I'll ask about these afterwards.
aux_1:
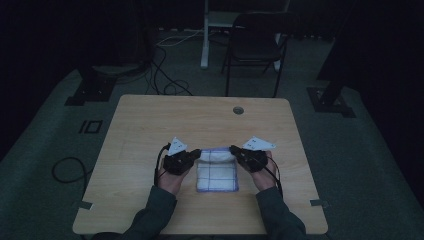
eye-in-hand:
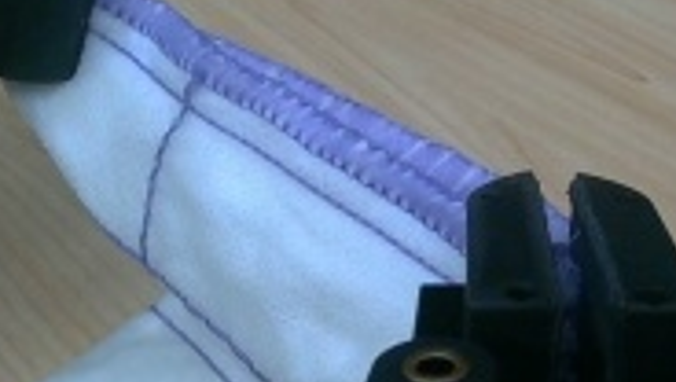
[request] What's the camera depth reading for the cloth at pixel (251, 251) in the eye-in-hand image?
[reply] About 11.6 centimeters.
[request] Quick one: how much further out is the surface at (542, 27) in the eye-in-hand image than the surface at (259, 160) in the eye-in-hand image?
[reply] 19.9 centimeters more distance.
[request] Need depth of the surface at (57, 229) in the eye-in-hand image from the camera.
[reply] Around 26.8 centimeters.
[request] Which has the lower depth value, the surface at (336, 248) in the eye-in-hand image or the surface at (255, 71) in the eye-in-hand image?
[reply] The surface at (336, 248) in the eye-in-hand image, it seems.
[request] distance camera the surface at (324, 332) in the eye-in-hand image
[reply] Somewhere near 10.4 centimeters.
